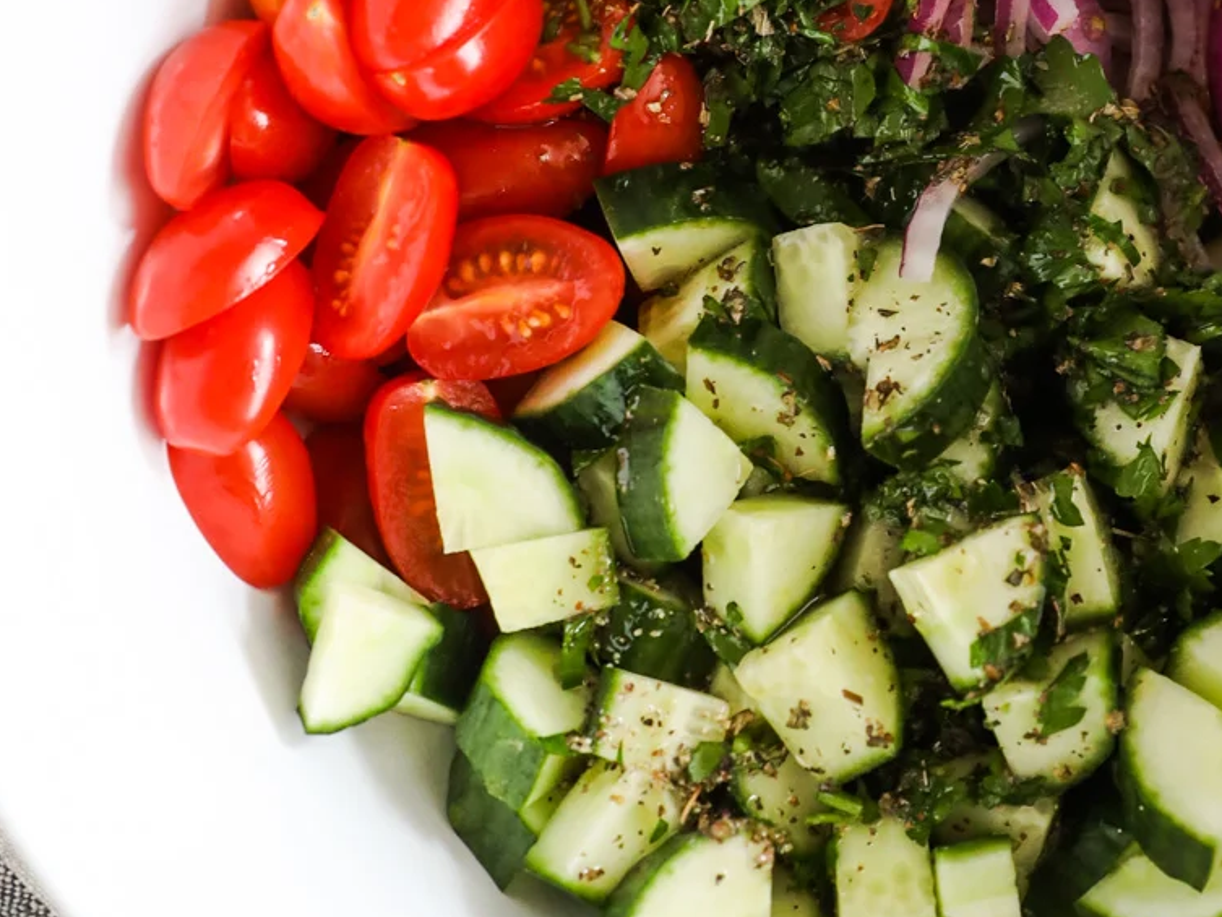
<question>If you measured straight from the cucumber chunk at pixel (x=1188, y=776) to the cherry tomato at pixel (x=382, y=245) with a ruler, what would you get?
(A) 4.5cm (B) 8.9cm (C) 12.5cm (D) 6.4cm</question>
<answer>(C) 12.5cm</answer>
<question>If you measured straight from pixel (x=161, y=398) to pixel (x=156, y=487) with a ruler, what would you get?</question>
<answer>1.2cm</answer>
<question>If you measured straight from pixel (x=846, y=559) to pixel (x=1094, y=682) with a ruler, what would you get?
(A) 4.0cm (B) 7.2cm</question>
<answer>(A) 4.0cm</answer>
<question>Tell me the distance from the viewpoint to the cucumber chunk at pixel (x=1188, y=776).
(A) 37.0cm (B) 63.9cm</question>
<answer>(A) 37.0cm</answer>
